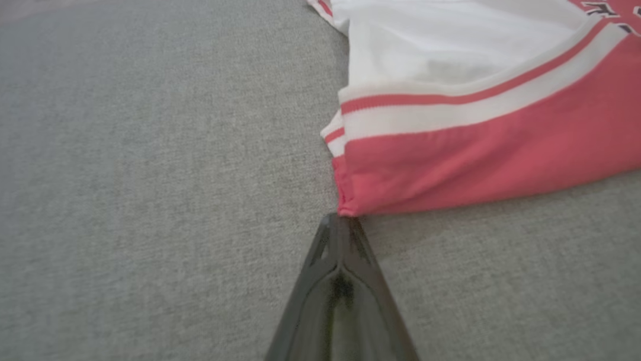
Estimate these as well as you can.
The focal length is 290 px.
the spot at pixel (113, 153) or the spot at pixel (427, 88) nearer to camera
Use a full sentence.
In the depth comparison of the spot at pixel (113, 153) and the spot at pixel (427, 88), the closer one is the spot at pixel (427, 88).
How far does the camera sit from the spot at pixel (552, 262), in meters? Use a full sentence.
The range from the camera to the spot at pixel (552, 262) is 0.090 m.
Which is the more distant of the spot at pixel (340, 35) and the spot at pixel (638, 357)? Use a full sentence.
When the spot at pixel (340, 35) and the spot at pixel (638, 357) are compared by camera distance, the farther is the spot at pixel (340, 35).
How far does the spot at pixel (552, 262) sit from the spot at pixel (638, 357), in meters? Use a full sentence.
A string stretched from the spot at pixel (638, 357) to the spot at pixel (552, 262) would measure 0.036 m.
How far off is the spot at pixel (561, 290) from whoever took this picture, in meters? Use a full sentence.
The camera depth at the spot at pixel (561, 290) is 0.085 m.
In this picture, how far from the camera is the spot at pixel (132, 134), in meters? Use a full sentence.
The distance from the camera to the spot at pixel (132, 134) is 0.135 m.
